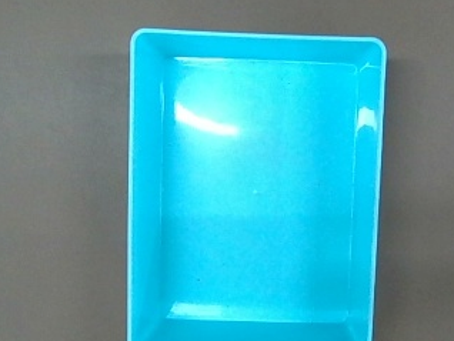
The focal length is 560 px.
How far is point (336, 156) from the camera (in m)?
0.636
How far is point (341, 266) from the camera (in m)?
0.647
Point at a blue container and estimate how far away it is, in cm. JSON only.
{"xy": [257, 127], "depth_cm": 62.9}
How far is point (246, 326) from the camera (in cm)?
63.4
